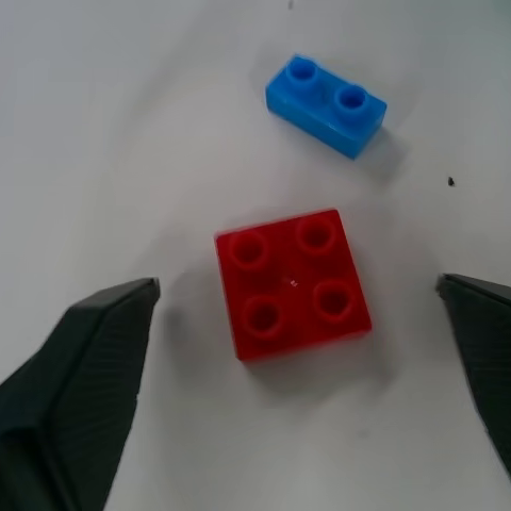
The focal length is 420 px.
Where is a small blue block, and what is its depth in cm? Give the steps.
Position in the image: (332, 109)
Edges: (276, 75), (373, 133)
Size in the image = √((373 - 276)² + (133 - 75)²) = 113 px
Actual size ≈ 3.6 cm
Distance = focal length × actual size / size in the image = 420 × 3.6 / 113 = 13.4 cm
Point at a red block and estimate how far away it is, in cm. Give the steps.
Position in the image: (294, 297)
Edges: (225, 299), (354, 271)
Size in the image = √((354 - 225)² + (299 - 271)²) = 132 px
Actual size ≈ 3.2 cm
Distance = focal length × actual size / size in the image = 420 × 3.2 / 132 = 10.2 cm
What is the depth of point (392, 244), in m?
0.121
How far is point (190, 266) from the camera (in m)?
0.121
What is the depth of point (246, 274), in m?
0.103
